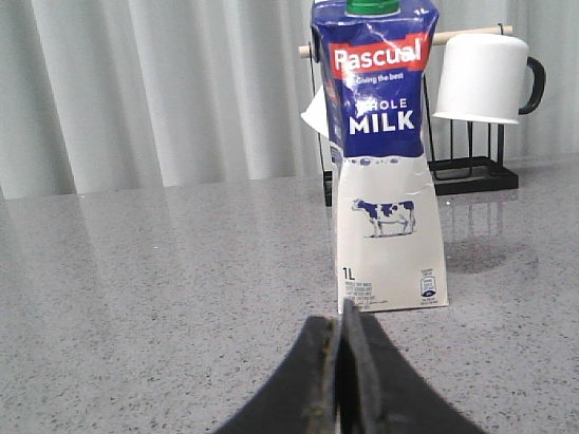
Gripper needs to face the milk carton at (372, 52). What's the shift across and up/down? Shift 2.2 centimetres right and 6.4 centimetres up.
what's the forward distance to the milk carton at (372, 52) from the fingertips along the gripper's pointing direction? Roughly 21.0 centimetres.
